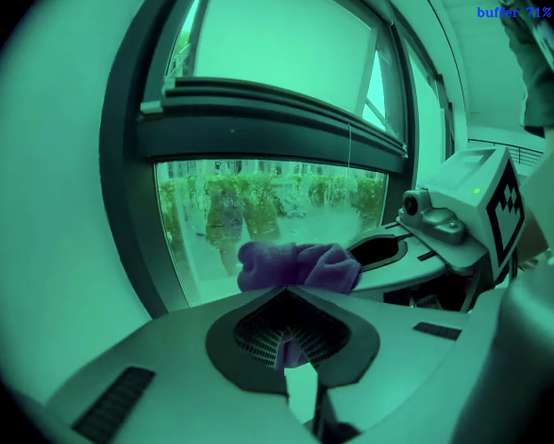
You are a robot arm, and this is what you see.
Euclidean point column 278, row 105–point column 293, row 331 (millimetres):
344
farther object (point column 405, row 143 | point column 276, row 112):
point column 405, row 143
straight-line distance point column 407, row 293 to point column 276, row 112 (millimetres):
322
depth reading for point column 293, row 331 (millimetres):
97
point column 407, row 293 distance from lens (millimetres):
66
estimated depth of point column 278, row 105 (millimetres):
232
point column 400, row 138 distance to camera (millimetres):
424
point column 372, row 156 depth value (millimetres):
388
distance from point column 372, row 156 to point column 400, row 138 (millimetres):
248
